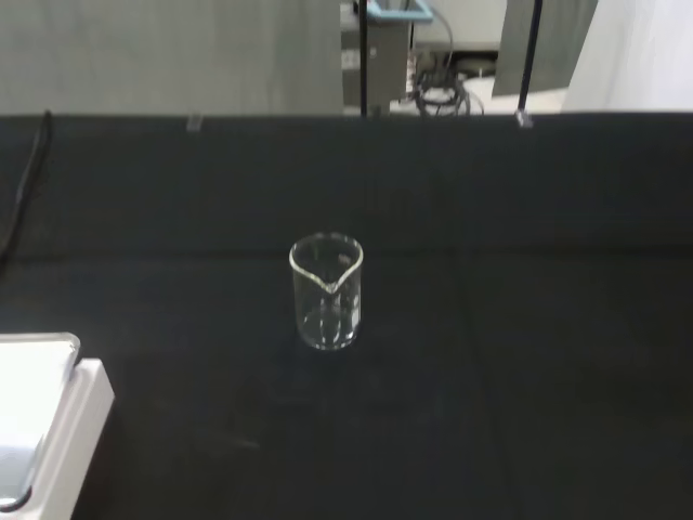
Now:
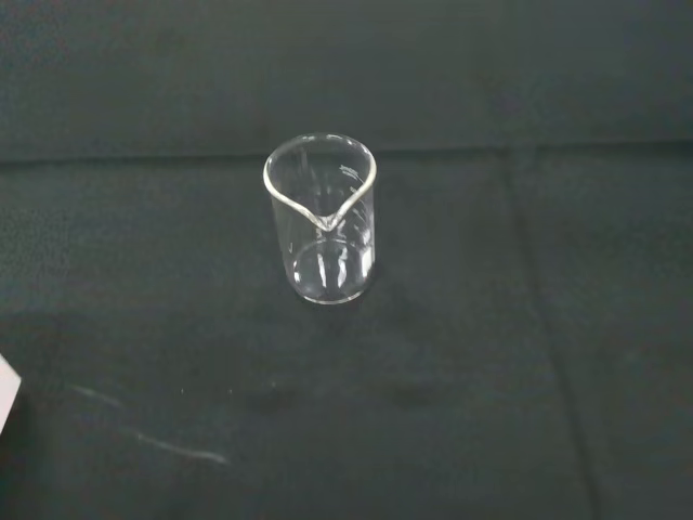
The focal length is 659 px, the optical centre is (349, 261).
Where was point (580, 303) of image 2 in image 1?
[501, 351]
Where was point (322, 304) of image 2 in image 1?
[322, 350]
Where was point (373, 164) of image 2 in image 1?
[361, 252]
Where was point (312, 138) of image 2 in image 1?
[321, 235]
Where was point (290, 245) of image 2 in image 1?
[303, 309]
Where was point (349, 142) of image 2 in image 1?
[345, 238]
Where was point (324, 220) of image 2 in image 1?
[329, 286]
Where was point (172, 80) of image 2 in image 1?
[213, 198]
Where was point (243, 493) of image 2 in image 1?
[272, 467]
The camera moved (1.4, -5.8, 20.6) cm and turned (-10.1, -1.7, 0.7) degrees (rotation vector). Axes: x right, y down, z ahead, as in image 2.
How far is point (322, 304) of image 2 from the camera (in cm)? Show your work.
In image 1: (322, 350)
Lens distortion: small
With the camera's turn undone = (322, 350) rotated by (10.1, 1.7, -0.7) degrees = (342, 233)
Shift in y = 233 - 304 = -71 px
Pixels from centre = 233 - 261 = -28 px
Depth = (focal length * move down - pixels from centre * move ahead) / shift = (659 * (-5.8) - (-28) * 20.6) / (-71) = (-3822.2 - (-576.8)) / (-71) = -3245.4 / (-71) = 45.7 cm
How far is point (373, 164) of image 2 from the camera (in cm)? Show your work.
In image 1: (361, 252)
Lens distortion: small
With the camera's turn undone = (361, 252) rotated by (10.1, 1.7, -0.7) degrees = (380, 134)
Shift in y = 134 - 164 = -30 px
Pixels from centre = 134 - 261 = -127 px
Depth = (focal length * move down - pixels from centre * move ahead) / shift = (659 * (-5.8) - (-127) * 20.6) / (-30) = (-3822.2 - (-2616.2)) / (-30) = -1206 / (-30) = 40.2 cm
